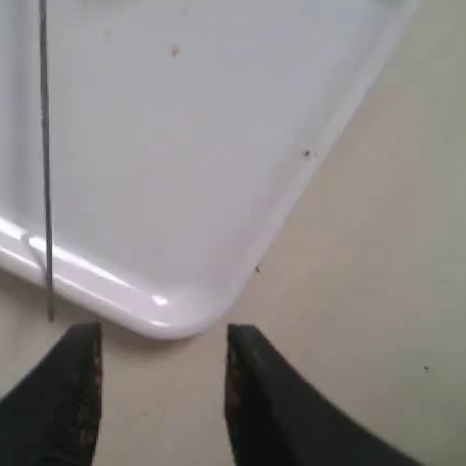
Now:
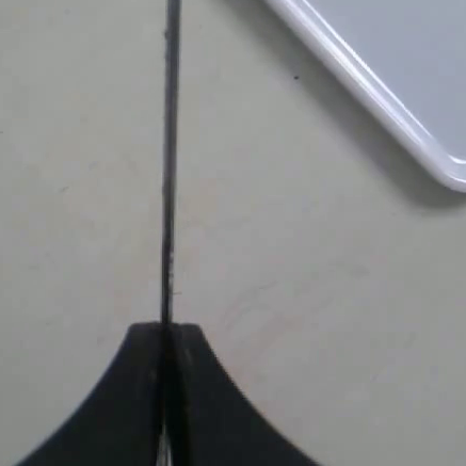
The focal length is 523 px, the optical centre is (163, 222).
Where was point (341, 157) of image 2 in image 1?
hidden
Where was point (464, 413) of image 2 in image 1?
out of view
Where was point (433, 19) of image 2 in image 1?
[128, 184]
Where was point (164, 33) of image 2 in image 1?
out of view
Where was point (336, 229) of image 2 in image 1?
hidden
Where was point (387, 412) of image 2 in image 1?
out of view
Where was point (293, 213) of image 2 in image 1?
hidden
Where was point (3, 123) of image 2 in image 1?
out of view
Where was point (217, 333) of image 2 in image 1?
out of view
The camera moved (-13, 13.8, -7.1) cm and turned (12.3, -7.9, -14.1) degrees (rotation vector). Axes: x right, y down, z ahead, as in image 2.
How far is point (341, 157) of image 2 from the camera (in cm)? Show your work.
In image 1: hidden, so can't triangulate
Depth ≈ 28.6 cm
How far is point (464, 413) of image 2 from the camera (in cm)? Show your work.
In image 1: out of view, so can't triangulate
Depth ≈ 29.6 cm
